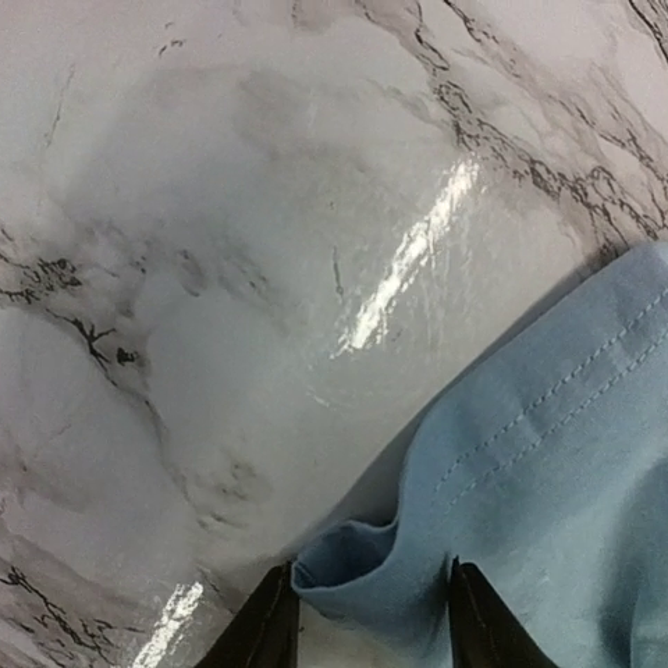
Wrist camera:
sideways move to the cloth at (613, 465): right 53 mm
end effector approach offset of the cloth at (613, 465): 10 mm
